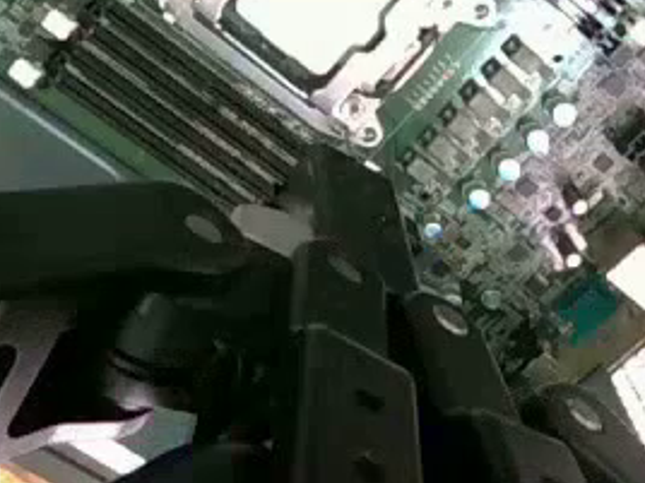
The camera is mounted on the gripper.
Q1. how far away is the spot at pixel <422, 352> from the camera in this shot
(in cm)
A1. It's roughly 11.6 cm from the lens.

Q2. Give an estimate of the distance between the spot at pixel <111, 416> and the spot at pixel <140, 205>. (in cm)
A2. It's about 2.5 cm.

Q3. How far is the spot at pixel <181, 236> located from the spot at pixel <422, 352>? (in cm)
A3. I get 3.2 cm.

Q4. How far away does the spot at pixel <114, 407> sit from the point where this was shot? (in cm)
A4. 10.8 cm, roughly.

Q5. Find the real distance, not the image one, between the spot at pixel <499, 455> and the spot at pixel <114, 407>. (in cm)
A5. Roughly 4.3 cm.

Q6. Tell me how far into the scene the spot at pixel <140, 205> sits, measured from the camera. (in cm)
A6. That's 11.0 cm.

